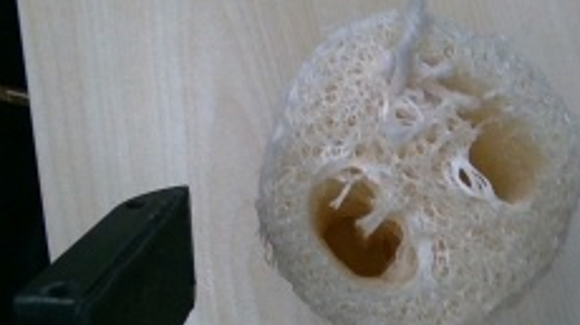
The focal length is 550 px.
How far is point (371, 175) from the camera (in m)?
0.10
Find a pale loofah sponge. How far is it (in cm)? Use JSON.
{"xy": [417, 177], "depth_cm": 10.0}
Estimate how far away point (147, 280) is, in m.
0.08
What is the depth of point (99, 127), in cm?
19.0
